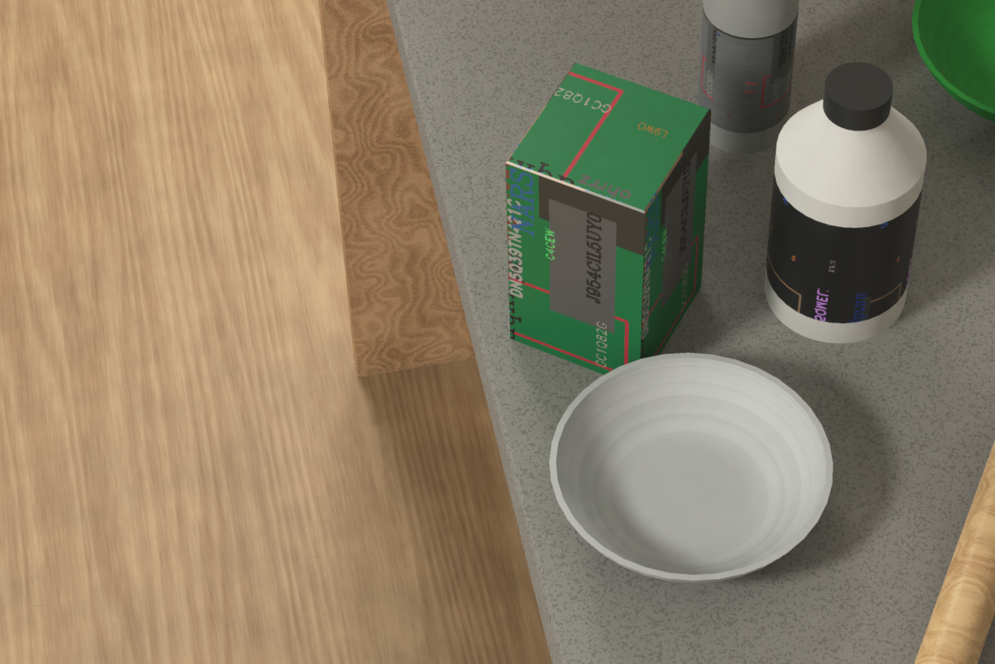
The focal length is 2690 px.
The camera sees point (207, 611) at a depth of 2.04 m.
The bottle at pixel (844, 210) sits 1.20 m from the camera.
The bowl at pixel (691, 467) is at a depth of 1.22 m.
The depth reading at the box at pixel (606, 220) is 1.18 m.
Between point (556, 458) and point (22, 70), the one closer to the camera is point (556, 458).
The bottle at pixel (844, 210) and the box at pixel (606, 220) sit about 0.11 m from each other.
